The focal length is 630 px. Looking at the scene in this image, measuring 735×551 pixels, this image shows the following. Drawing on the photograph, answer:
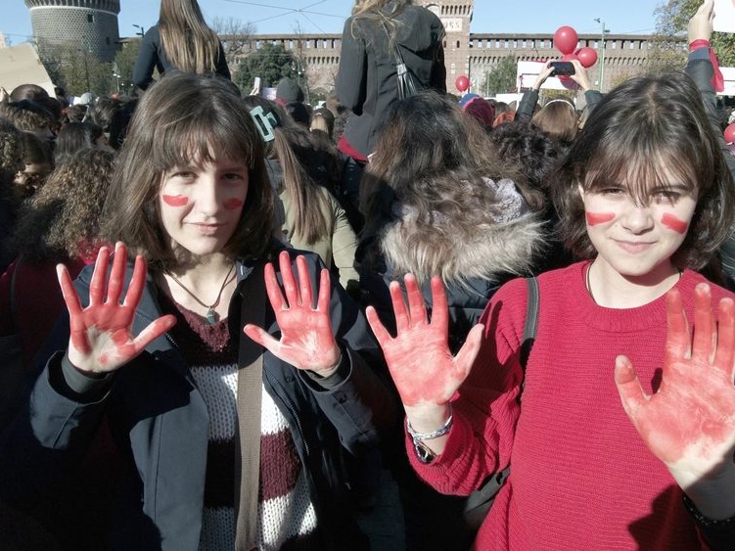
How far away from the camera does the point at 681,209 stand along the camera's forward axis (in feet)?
4.73

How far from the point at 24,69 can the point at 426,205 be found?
27.7 ft

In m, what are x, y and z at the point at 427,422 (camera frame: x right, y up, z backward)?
(0.13, -0.33, -1.41)

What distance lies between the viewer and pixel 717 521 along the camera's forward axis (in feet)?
3.78

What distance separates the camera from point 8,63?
8853 millimetres

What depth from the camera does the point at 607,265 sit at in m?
1.59

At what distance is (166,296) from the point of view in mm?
1792

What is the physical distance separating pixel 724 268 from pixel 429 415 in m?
2.42

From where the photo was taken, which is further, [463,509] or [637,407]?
[463,509]

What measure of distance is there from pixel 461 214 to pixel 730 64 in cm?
2445

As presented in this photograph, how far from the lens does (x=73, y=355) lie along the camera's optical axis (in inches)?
57.6

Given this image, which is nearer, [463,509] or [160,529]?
[160,529]

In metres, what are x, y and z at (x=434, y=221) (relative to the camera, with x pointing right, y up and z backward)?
(0.27, 0.21, -2.51)

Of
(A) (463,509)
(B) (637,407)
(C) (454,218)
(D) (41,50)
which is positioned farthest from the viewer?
(D) (41,50)

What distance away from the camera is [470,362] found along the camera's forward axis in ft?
4.53

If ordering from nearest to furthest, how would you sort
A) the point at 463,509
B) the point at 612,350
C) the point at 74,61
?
the point at 612,350, the point at 463,509, the point at 74,61

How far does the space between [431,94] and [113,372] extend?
1.91 metres

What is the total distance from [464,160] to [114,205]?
1.43 meters

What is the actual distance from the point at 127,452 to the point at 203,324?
14.9 inches

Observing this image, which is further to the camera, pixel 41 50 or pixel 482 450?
pixel 41 50

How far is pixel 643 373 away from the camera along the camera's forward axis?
1.41 metres

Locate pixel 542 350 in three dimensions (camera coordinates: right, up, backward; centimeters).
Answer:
(43, -19, -153)

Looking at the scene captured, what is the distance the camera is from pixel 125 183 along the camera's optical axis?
5.82 ft
